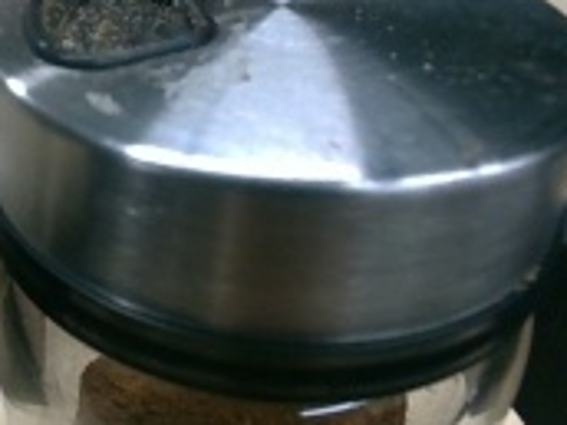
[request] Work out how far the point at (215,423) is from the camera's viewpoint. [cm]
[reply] The depth is 5.7 cm.
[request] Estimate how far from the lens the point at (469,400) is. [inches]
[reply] Somewhere near 2.5 in.
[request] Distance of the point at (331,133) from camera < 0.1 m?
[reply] yes
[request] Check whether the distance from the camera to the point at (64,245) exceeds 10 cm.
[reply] no
